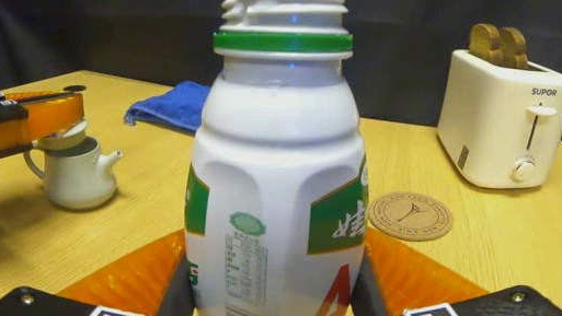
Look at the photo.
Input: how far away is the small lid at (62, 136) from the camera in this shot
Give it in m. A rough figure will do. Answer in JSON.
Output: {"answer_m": 0.28}
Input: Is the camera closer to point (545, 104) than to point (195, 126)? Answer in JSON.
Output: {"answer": true}
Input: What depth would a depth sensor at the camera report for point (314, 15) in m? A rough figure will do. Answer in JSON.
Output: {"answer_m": 0.08}
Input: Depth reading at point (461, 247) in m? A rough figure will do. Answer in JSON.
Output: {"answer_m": 0.29}
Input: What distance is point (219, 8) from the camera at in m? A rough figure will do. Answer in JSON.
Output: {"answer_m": 0.58}
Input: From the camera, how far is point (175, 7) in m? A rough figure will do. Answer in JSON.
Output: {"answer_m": 0.60}
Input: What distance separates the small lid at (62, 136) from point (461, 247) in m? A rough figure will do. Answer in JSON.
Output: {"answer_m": 0.38}
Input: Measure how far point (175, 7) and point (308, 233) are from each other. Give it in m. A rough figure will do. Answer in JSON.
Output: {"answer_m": 0.66}
